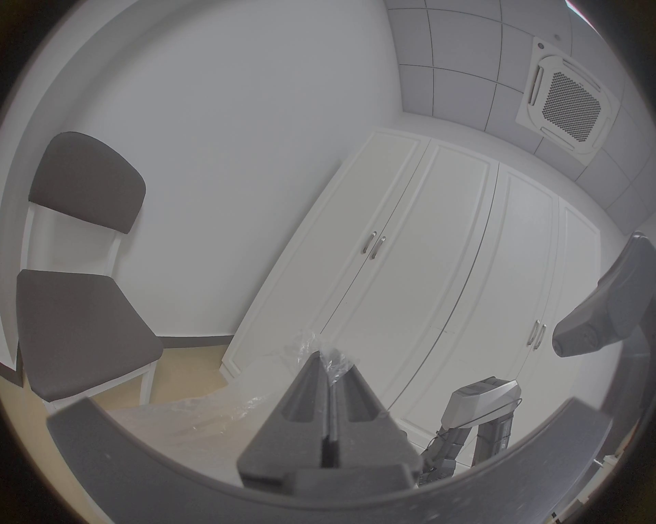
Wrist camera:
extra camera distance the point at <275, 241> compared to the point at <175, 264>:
0.465 m.
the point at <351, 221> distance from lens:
0.807 m.
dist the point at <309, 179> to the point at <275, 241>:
0.452 m.
